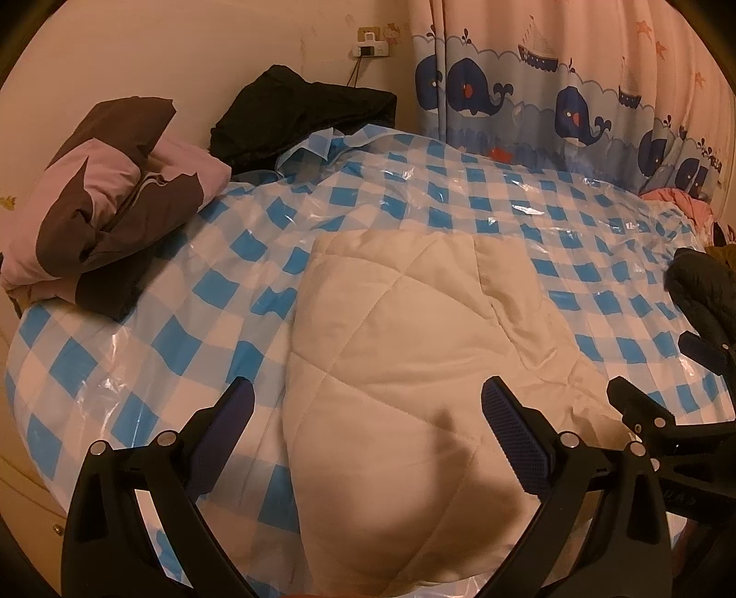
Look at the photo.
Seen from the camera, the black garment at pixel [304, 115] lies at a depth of 64.7 centimeters.
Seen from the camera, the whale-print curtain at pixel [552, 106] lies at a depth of 66.9 centimeters.
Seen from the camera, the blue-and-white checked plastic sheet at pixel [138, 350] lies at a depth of 24.8 centimeters.
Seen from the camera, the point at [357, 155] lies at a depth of 66.7 centimeters.
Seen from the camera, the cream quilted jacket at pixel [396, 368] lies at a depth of 16.6 centimeters.
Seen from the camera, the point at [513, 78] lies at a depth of 66.6 centimeters.
